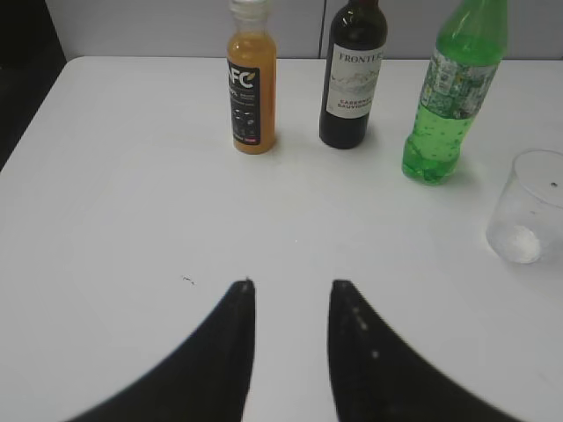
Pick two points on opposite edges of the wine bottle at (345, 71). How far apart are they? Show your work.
True size: about 5.7 cm
Endpoints: (326, 68), (377, 78)
Size in the image = sqrt((377 - 326)^2 + (78 - 68)^2) = 52 px
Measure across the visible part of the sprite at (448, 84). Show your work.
True size: about 5.9 cm
Endpoints: (426, 75), (484, 99)
Size in the image = sqrt((484 - 426)^2 + (99 - 75)^2) = 63 px
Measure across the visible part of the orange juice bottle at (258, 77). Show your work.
True size: about 5.2 cm
Endpoints: (228, 77), (275, 77)
Size in the image = 275 - 228 = 47 px
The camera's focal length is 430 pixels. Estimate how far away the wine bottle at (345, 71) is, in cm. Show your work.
Depth = focal length * true size / size in the image = 430 * 5.7 / 52 = 47.1 cm
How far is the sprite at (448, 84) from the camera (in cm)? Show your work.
Depth = focal length * true size / size in the image = 430 * 5.9 / 63 = 40.3 cm
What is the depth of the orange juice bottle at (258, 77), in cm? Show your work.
Depth = focal length * true size / size in the image = 430 * 5.2 / 47 = 47.6 cm
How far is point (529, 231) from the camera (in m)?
0.41
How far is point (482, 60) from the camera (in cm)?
38.3
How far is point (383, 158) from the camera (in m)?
0.55
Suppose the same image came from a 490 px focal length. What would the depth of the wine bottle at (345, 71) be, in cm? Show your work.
Depth = focal length * true size / size in the image = 490 * 5.7 / 52 = 53.7 cm
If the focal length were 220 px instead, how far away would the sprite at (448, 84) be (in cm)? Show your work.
Depth = focal length * true size / size in the image = 220 * 5.9 / 63 = 20.6 cm
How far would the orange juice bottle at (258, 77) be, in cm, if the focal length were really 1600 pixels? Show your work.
Depth = focal length * true size / size in the image = 1600 * 5.2 / 47 = 177.0 cm
